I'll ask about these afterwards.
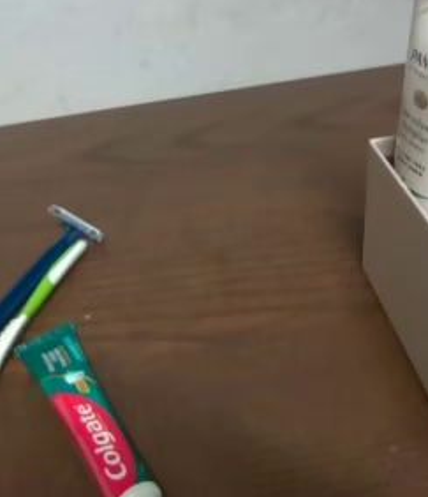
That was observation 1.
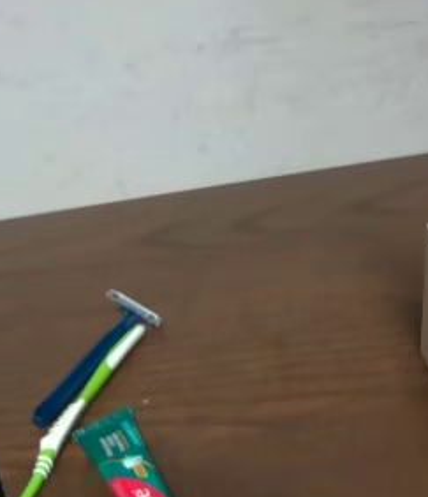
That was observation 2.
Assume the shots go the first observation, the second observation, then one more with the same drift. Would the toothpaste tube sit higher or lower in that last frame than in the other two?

Lower.

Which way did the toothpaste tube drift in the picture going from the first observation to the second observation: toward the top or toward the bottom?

Toward the bottom.

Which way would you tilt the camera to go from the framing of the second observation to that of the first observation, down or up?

Down.

